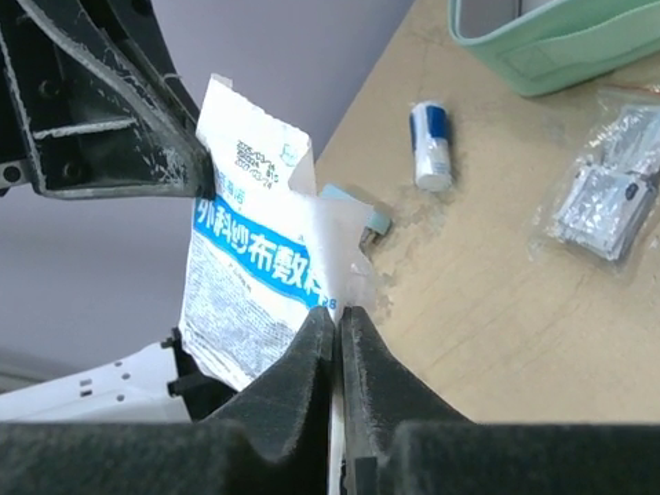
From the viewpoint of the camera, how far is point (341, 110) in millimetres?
729

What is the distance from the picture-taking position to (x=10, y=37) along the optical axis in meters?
0.205

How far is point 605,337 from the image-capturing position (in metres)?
0.363

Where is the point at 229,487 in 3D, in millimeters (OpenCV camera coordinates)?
(-6, 14, 34)

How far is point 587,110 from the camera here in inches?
16.83

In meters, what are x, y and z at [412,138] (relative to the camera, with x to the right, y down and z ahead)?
(0.074, -0.097, 0.535)

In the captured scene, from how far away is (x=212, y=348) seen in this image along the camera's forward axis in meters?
0.205

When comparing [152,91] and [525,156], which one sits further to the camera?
[525,156]

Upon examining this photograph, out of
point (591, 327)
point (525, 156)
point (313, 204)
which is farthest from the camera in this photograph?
point (525, 156)

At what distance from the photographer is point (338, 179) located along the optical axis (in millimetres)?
659

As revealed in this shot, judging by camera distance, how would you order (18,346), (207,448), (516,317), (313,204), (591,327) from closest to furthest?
(207,448)
(313,204)
(591,327)
(516,317)
(18,346)

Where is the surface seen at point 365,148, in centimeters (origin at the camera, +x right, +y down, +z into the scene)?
(3.9, -10.5, 64.0)

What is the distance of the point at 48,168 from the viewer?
0.217 meters

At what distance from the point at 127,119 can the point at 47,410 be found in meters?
0.309

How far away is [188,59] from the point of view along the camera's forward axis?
2.081 ft

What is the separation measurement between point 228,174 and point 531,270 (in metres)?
0.305

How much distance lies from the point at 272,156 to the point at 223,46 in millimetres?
533

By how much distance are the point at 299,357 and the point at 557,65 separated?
1.255 feet

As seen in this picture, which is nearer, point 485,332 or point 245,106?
point 245,106

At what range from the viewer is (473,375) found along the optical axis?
1.421ft

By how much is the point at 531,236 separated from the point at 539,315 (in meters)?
0.061
